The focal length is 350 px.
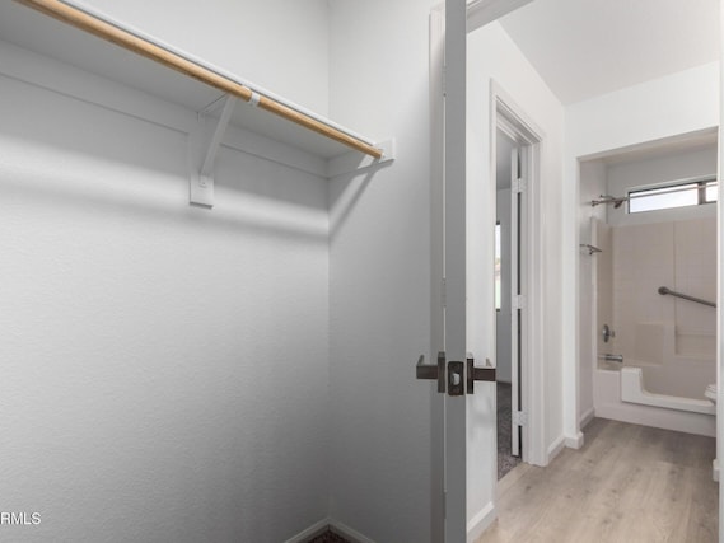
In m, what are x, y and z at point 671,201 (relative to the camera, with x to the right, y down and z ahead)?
(3.05, -0.69, 3.51)

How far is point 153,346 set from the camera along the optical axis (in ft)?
3.66

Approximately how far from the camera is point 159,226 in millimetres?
1140

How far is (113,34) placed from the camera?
2.57 ft

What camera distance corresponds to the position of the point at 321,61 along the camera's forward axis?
1669 millimetres

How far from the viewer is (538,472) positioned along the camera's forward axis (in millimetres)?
2114

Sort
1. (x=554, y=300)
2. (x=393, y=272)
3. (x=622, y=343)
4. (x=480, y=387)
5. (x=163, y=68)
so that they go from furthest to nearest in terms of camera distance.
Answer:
(x=622, y=343) → (x=554, y=300) → (x=393, y=272) → (x=480, y=387) → (x=163, y=68)

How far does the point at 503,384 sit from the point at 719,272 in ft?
10.4

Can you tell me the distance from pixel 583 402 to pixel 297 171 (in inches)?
113

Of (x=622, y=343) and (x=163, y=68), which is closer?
(x=163, y=68)

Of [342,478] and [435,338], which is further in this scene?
[342,478]

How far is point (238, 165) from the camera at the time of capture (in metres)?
1.33

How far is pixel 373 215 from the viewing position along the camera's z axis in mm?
1512

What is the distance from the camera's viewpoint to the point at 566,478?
2.05 m

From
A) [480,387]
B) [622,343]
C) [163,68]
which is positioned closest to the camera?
[163,68]

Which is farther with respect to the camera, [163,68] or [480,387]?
[480,387]

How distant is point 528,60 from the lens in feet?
6.71

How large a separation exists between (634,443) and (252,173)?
3.09 meters

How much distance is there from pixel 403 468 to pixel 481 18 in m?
1.69

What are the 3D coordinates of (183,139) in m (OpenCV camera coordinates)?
(-0.61, -0.45, 1.20)

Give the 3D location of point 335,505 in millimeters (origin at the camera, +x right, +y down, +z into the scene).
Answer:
(-122, 1061, 1594)

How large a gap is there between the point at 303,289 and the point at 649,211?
12.6ft

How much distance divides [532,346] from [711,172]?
8.83 ft
